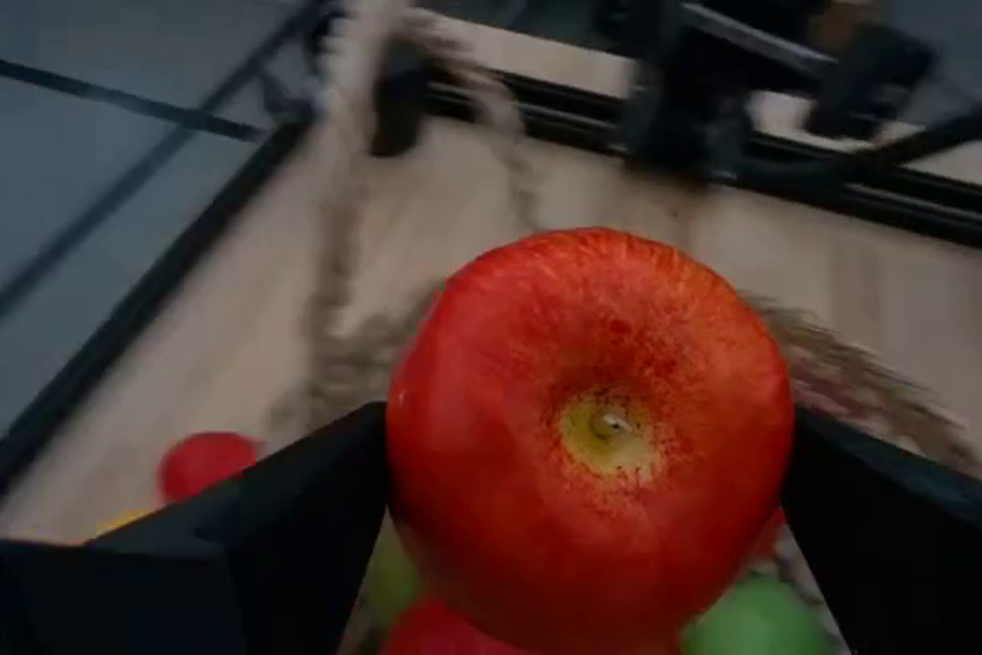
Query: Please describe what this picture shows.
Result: A dark gripper holds a red apple above a blurry wooden surface with other red and green round items on it and black equipment in the background.
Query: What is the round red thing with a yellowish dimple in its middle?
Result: An apple
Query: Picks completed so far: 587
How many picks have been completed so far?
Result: 587 picks
